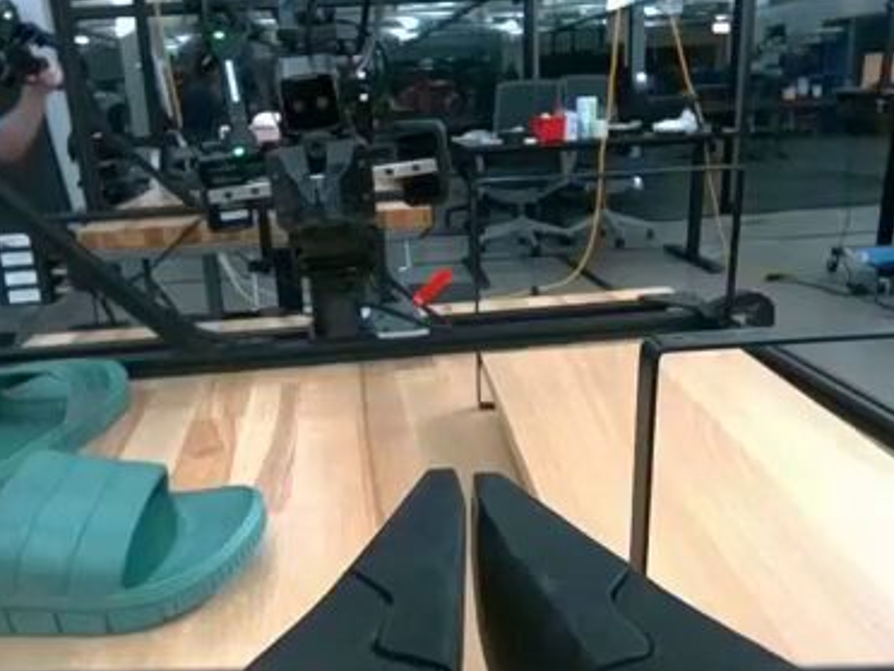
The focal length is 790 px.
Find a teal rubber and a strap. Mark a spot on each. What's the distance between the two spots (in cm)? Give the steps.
Teal rubber: pixel (94, 554), depth ≈ 37.7 cm
Strap: pixel (58, 525), depth ≈ 38.5 cm
Gap across the image ≈ 2.4 cm
Depth gap = 38.5 − 37.7 = 0.8 cm
Distance = √(gap across the image² + depth gap²) = √(2.4² + 0.8²) = 2.5 cm
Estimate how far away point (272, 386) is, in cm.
70.7
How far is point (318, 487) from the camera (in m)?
0.522
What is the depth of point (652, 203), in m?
4.942
